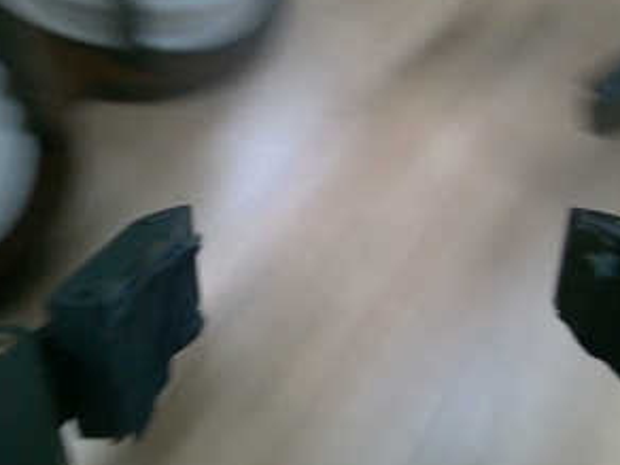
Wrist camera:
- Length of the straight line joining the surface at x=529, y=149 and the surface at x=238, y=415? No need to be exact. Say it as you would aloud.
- Sixteen centimetres.
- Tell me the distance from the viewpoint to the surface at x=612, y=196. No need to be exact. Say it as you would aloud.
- Twenty centimetres.
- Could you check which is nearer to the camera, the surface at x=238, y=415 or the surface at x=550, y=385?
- The surface at x=238, y=415.
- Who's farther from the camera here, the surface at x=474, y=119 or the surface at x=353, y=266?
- The surface at x=474, y=119.
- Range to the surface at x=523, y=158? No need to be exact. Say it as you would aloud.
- Nineteen centimetres.
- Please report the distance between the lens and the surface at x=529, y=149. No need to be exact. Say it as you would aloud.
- Nineteen centimetres.
